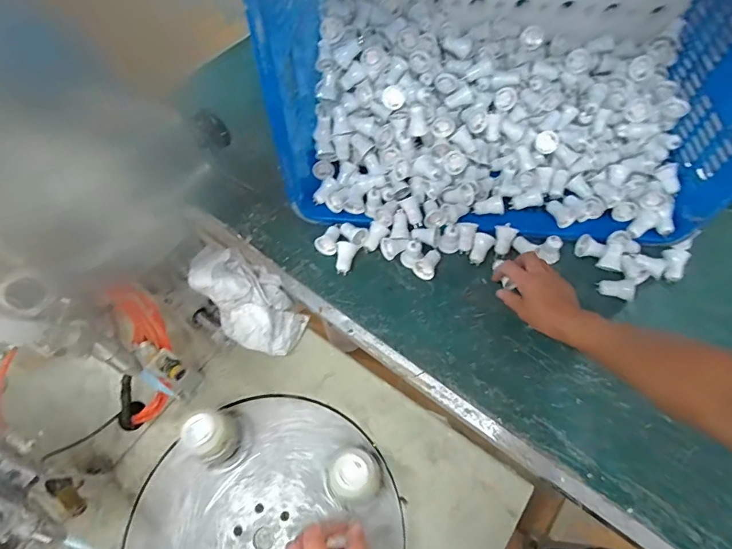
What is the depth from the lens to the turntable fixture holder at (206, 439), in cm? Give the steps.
Edge pixels: (179, 436), (239, 436)
Physical span across the line of sight: about 7.6 cm
Span in the image = 239 - 179 = 60 px
Focal length: about 430 px
Depth = focal length * physical span / span in the image = 430 * 7.6 / 60 = 54.5 cm
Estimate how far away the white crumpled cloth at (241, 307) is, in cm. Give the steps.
Edge pixels: (207, 245), (287, 354)
Physical span across the line of sight: about 19.5 cm
Span in the image = sqrt((287 - 207)^2 + (354 - 245)^2) = 135 px
Depth = focal length * physical span / span in the image = 430 * 19.5 / 135 = 62.1 cm
